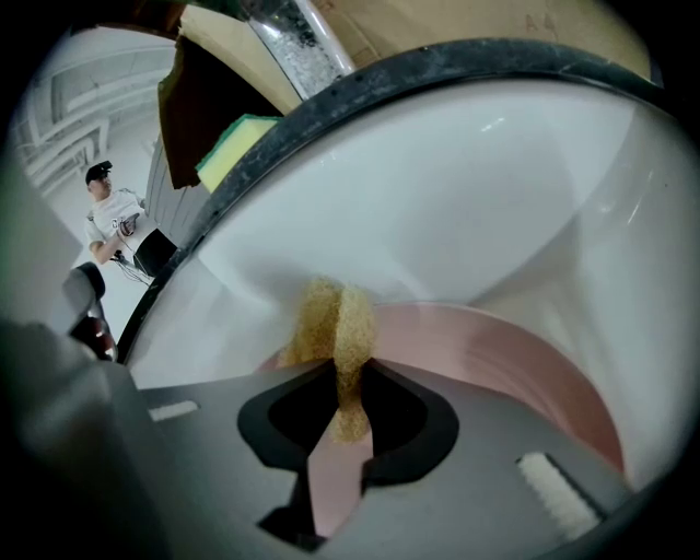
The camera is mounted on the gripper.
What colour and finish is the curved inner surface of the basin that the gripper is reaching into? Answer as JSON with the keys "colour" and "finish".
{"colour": "white", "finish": "glossy"}

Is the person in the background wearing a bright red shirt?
No, the person's shirt is white.

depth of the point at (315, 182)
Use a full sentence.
The image puts the point at (315, 182) at a depth of 7.8 cm.

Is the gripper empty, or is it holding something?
The gripper is holding a tan, rough-textured, sponge-like item.

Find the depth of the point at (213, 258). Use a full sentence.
From the lens, the point at (213, 258) is about 14.9 cm away.

